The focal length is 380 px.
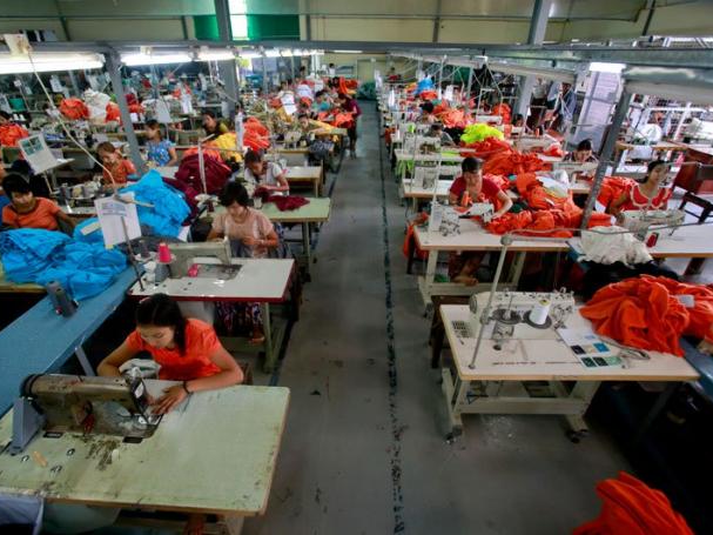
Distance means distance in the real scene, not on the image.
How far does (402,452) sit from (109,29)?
2050 centimetres

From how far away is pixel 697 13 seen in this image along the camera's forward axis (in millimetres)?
9491

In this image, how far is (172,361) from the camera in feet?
6.92

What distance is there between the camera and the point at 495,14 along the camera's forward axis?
15260mm

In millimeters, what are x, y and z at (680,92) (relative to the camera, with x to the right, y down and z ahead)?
(1552, -839, 1820)

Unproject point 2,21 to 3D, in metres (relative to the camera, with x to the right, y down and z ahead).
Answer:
(-14.12, -9.80, 15.00)

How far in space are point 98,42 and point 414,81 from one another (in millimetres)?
16585

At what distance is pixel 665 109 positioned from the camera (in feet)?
25.1

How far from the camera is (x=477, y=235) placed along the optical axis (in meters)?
3.69

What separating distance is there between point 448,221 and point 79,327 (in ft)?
9.92

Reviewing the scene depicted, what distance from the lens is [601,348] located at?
2328 mm

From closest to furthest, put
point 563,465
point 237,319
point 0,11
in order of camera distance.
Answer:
point 563,465, point 237,319, point 0,11

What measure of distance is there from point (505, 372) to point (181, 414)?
173 cm

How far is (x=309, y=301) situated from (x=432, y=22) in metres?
16.0

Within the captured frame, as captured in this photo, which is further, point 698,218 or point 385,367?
point 698,218

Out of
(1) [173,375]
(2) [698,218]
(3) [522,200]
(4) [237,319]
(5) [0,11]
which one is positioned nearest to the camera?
(1) [173,375]

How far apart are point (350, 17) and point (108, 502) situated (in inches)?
719

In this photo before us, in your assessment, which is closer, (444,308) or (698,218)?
(444,308)

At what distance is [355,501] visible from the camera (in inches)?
93.8

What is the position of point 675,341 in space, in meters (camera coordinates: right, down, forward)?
(1.92, 0.44, 2.29)

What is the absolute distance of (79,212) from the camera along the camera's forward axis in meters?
3.99

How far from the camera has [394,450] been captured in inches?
106
